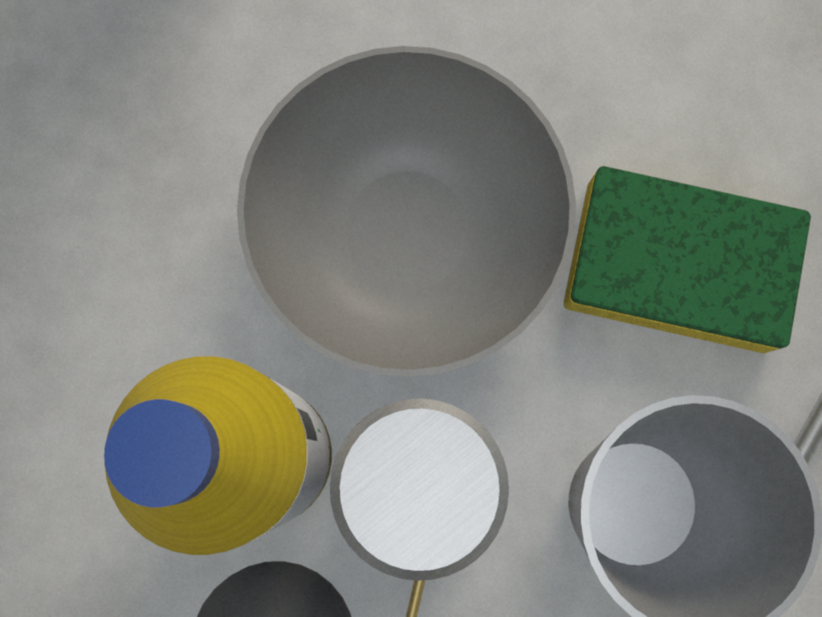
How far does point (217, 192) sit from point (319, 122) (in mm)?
66

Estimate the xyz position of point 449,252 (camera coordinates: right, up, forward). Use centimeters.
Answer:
(1.9, 2.8, 49.3)

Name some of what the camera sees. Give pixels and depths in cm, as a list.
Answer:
- bowl (406, 210): 49.6 cm
- bottle (229, 454): 30.3 cm

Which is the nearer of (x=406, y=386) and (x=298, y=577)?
(x=298, y=577)

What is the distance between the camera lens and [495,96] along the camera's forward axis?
0.469 metres

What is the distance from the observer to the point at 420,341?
47.1 centimetres

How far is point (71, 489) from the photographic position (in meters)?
0.478

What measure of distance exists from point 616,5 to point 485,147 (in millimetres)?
110

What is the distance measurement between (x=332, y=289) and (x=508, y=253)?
0.289 ft

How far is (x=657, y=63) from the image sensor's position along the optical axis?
51.3 centimetres

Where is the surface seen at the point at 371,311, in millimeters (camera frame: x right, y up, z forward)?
(-20, -1, 484)

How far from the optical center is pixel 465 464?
14.19 inches

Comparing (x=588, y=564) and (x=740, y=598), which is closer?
(x=740, y=598)

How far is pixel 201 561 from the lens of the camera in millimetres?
473

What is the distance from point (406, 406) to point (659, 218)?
179 mm

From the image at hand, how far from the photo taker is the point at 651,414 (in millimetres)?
378

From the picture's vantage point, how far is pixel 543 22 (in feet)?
1.692
